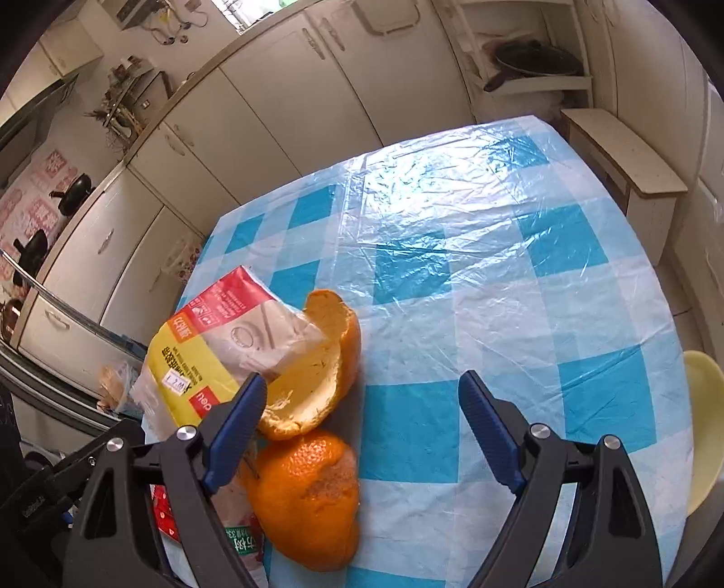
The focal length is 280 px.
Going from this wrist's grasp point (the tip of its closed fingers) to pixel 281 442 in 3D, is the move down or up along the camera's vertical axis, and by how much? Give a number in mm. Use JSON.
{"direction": "down", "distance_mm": 35}

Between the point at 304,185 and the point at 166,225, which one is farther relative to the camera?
the point at 166,225

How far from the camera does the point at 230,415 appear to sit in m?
0.084

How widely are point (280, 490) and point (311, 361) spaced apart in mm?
73

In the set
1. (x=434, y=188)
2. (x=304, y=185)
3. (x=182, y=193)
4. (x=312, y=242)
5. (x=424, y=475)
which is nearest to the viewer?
(x=424, y=475)

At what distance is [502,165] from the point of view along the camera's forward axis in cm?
20.5

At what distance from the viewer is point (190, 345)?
5.99 inches

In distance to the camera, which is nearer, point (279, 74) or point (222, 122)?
point (279, 74)

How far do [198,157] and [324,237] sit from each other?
115.3cm

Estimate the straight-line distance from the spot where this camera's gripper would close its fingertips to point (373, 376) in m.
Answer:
0.037

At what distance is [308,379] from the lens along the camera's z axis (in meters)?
0.145

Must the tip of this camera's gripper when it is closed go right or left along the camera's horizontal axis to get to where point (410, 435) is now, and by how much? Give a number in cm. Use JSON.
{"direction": "right", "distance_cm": 2.5}

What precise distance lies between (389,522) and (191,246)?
123.7cm

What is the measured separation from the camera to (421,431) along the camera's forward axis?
5.31 inches

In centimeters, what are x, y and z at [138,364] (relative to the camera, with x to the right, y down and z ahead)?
(-87.9, 23.7, 80.9)

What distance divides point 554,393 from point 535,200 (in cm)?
14.3

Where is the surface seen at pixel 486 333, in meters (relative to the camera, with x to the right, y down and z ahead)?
(0.070, 0.017, 0.146)

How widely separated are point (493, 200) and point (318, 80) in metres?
0.891

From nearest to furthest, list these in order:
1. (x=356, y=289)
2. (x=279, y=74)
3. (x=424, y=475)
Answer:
(x=424, y=475), (x=356, y=289), (x=279, y=74)

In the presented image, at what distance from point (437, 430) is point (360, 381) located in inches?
2.24

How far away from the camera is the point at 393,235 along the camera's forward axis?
0.219 meters

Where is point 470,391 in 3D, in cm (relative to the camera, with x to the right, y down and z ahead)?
(4.3, 3.5, 10.1)

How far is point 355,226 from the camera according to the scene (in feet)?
0.806

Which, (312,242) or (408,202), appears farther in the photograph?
(312,242)

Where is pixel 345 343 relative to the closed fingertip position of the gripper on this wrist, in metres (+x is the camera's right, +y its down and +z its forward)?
(-0.010, -0.015, 0.021)

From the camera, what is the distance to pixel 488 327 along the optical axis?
0.148 metres

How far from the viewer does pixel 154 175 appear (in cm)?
99.5
